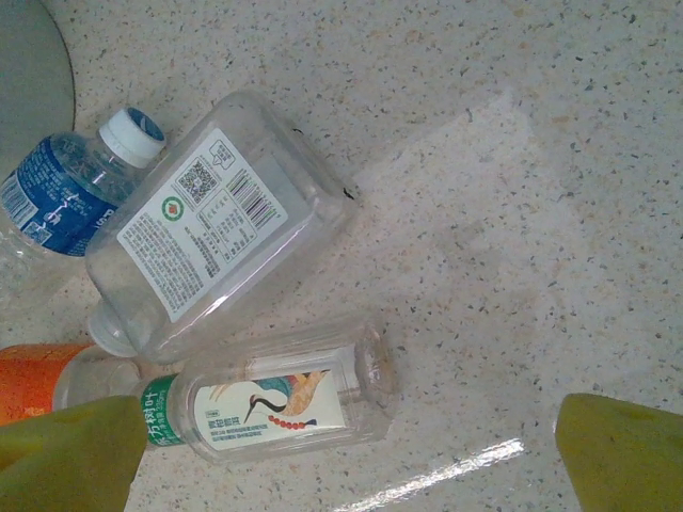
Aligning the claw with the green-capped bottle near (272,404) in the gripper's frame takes 3.4 cm to the left and 7.1 cm down.
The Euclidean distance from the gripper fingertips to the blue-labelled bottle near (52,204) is 21.9 cm.
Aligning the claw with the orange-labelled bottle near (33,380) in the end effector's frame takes 17.6 cm to the left and 9.1 cm down.
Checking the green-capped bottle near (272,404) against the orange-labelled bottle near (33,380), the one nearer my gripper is the green-capped bottle.
